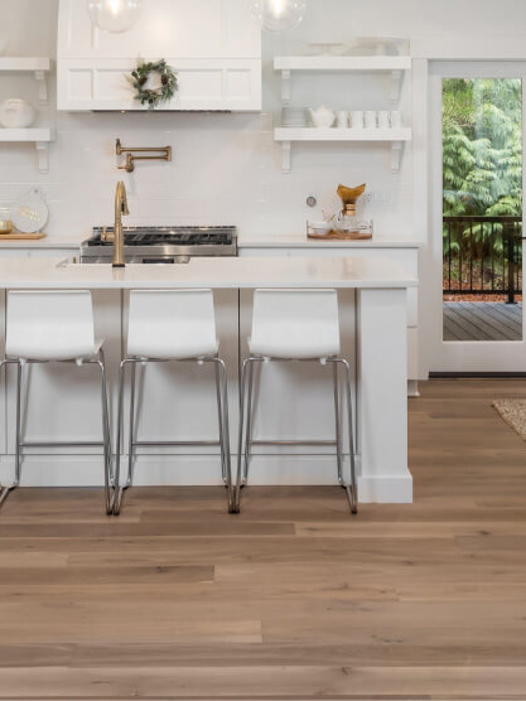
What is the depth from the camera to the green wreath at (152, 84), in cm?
691.0
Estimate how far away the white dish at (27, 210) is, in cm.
746.9
